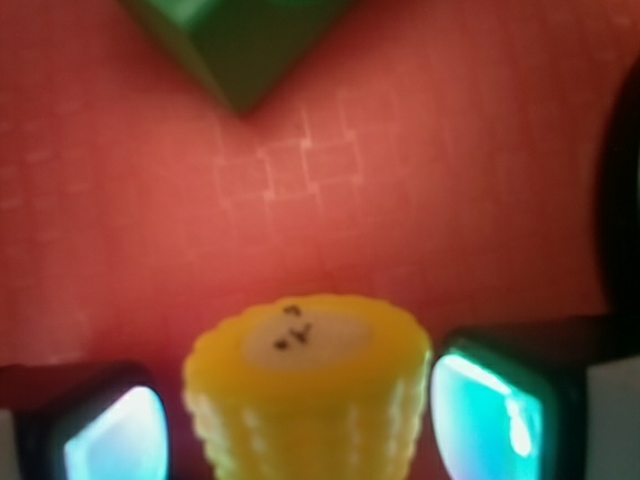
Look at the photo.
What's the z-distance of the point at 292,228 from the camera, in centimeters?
6.8 centimeters.
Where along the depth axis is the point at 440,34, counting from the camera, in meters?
0.069 meters.
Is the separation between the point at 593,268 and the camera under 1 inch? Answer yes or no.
No.
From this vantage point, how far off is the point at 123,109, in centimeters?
6.9 centimeters.
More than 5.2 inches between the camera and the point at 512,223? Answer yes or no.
No.
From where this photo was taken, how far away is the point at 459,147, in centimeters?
6.8 centimeters.
